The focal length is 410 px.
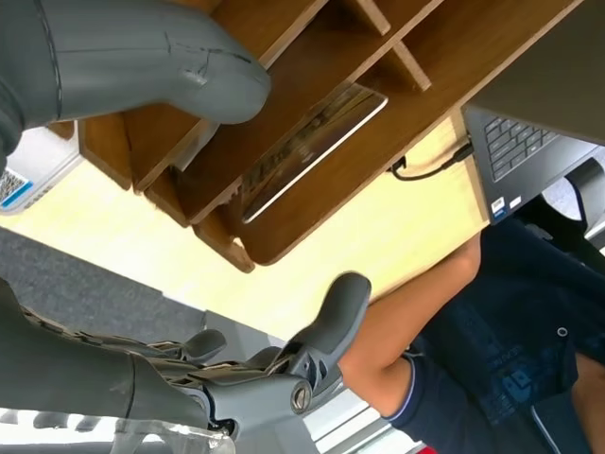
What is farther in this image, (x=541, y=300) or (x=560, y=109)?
(x=541, y=300)

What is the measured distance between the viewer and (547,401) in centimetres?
53.3

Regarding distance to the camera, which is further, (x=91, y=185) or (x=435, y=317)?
(x=435, y=317)

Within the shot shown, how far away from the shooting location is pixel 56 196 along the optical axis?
0.241 metres

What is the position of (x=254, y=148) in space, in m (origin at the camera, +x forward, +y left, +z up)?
(0.148, 0.018, 0.029)

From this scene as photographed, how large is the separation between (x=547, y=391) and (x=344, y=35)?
56.6 centimetres

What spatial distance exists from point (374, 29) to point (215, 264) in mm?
261

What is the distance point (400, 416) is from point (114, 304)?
114.2 cm

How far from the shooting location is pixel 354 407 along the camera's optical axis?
3139mm

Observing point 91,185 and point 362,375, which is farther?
point 362,375

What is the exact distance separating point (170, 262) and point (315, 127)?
23.3 cm

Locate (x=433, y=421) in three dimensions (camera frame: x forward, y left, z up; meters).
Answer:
(0.518, -0.162, -0.243)

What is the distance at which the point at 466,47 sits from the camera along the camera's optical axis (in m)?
0.151

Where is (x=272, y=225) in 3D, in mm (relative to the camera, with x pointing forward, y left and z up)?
(165, 12, 1)

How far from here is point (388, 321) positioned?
1.745ft

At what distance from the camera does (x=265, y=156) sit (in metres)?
0.143

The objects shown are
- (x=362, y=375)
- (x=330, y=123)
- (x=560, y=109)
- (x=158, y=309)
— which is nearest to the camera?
(x=330, y=123)

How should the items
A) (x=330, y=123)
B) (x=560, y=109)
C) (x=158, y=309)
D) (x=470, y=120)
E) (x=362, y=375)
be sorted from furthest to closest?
(x=158, y=309) > (x=362, y=375) > (x=470, y=120) > (x=560, y=109) > (x=330, y=123)

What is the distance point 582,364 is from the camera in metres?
0.552

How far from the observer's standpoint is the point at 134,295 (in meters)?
1.364

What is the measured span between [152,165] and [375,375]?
45.3 cm

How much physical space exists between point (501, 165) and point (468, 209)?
0.075 metres

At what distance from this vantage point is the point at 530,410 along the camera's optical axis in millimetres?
533
